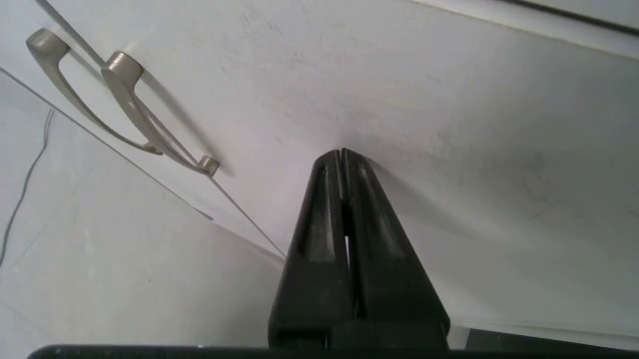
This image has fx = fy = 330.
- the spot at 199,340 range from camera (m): 0.838
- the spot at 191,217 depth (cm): 93.5
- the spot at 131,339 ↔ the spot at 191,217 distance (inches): 13.7
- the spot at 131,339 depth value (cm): 85.0
